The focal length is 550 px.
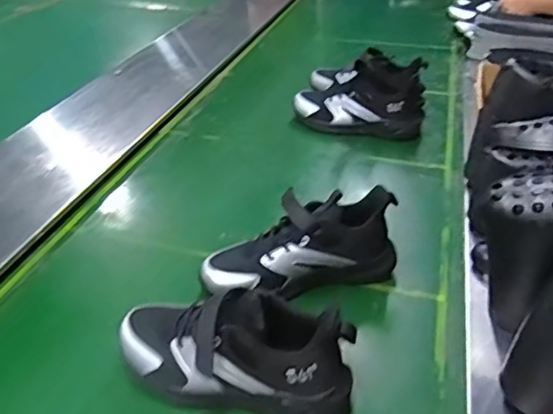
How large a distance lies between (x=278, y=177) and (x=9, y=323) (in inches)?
17.65

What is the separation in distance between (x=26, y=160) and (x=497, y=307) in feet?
2.781

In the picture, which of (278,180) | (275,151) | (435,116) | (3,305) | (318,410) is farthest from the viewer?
(435,116)

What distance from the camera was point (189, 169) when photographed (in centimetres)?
93.5

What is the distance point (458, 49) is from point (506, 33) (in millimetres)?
247

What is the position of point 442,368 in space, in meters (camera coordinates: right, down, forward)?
(0.178, 0.173, 0.599)

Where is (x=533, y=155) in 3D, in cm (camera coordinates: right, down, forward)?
(31.1, -6.2, 67.1)

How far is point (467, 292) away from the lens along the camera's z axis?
2.195 feet

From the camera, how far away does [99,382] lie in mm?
618

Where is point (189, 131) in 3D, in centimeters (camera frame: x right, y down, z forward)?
(-17.4, -15.1, 109.4)

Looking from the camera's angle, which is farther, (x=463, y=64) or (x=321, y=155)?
(x=463, y=64)

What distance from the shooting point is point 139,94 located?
1.148 metres

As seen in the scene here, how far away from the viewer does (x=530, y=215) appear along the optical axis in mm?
466

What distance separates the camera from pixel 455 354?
607 mm

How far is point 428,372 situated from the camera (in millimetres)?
601

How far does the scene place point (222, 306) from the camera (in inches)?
21.52

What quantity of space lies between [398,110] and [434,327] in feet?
1.616

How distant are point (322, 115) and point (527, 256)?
2.106ft

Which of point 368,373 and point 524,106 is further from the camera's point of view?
point 524,106

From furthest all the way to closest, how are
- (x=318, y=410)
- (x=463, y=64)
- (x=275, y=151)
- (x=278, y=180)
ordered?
(x=463, y=64) > (x=275, y=151) > (x=278, y=180) > (x=318, y=410)

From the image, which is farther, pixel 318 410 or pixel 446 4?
pixel 446 4

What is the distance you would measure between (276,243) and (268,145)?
0.384 metres

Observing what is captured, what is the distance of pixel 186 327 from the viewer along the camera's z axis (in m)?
0.560
